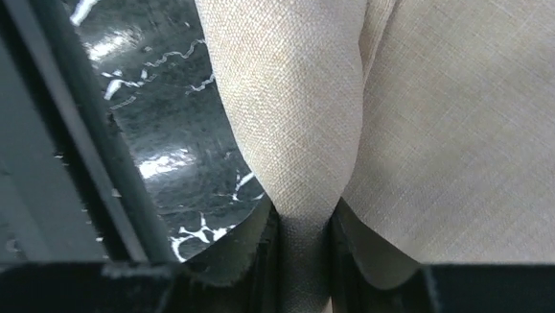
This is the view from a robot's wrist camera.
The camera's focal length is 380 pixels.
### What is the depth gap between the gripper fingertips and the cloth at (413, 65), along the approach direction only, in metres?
0.023 m

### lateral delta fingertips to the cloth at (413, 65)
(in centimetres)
3.8 cm to the right

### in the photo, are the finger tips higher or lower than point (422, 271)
higher

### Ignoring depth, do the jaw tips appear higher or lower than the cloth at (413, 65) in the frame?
lower

